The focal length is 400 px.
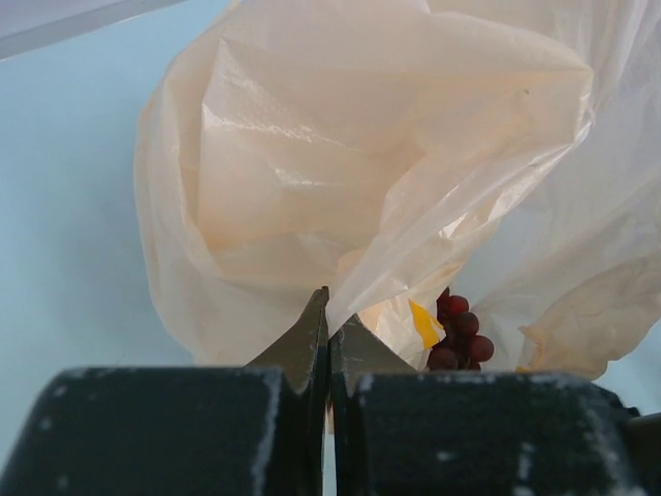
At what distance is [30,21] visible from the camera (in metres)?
0.35

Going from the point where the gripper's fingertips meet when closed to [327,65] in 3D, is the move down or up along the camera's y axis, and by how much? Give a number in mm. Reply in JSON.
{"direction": "up", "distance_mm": 82}

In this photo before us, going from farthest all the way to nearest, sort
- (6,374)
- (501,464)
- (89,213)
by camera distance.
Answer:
(89,213), (6,374), (501,464)

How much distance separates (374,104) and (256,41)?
0.149ft

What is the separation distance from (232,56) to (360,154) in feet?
0.19

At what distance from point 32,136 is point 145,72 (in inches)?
4.23

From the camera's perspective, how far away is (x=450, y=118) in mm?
139

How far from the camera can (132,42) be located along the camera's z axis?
366 mm

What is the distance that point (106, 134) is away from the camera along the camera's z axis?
33.4cm

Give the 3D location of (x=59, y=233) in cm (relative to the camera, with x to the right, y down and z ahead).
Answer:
(-20.7, -1.4, 30.1)

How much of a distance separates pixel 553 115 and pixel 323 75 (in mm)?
76

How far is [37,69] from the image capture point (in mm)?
335

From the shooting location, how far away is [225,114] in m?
0.14

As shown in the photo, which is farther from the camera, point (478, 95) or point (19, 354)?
point (19, 354)

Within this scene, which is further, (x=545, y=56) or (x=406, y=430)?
(x=545, y=56)

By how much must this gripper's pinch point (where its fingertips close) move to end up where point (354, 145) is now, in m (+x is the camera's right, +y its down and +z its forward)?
(0.010, -0.059, 0.006)

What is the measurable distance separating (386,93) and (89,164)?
11.08 inches

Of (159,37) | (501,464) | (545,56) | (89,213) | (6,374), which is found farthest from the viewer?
(159,37)

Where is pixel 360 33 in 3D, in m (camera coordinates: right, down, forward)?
(0.009, -0.073, 0.135)

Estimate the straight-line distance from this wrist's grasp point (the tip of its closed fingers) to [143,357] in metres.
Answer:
0.21

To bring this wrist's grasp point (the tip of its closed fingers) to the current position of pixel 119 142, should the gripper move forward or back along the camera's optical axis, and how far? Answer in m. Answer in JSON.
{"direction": "forward", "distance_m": 0.186}

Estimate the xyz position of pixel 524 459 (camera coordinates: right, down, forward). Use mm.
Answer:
(14, 16, 30)

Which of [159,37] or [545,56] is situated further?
[159,37]

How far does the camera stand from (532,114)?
12.7 cm

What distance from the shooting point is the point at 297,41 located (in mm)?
135

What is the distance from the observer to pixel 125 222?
31.7 cm
